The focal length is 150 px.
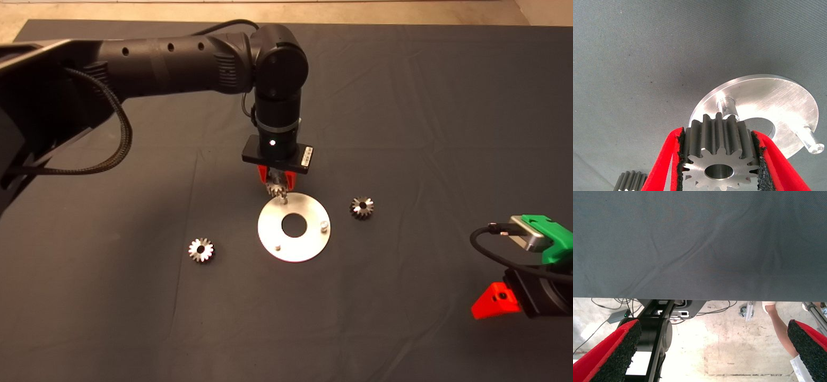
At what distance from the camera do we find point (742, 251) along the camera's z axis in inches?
8.20

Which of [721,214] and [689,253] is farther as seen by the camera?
[689,253]

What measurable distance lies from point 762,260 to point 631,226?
0.180 m

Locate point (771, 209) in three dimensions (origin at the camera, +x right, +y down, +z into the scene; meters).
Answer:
(0.081, -0.093, 0.177)

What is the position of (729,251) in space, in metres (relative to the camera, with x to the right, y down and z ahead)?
(0.038, -0.051, 0.209)

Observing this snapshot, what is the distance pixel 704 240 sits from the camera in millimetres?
200

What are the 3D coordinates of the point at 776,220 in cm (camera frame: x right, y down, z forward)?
(9.1, -8.4, 18.4)

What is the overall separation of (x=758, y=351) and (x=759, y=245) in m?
2.076

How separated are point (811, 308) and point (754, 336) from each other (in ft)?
2.879

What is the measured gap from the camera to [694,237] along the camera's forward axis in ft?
0.649

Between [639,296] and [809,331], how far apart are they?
0.237 meters

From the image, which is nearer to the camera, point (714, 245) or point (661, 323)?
point (714, 245)

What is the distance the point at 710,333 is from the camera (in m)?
1.779

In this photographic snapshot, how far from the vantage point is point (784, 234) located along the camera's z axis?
19.4 cm

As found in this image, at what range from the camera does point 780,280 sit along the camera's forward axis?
234 mm

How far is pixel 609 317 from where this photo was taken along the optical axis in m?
1.578

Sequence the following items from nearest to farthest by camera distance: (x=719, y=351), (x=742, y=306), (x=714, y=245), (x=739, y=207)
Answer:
(x=739, y=207) < (x=714, y=245) < (x=742, y=306) < (x=719, y=351)

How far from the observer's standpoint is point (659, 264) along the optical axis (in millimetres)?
221

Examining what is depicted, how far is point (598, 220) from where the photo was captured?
18.8 centimetres

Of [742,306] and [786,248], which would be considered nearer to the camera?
[786,248]

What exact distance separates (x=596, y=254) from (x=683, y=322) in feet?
5.009

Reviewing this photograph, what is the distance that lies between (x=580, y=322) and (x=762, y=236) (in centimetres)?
213.0

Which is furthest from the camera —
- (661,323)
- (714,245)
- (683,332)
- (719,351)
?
(719,351)
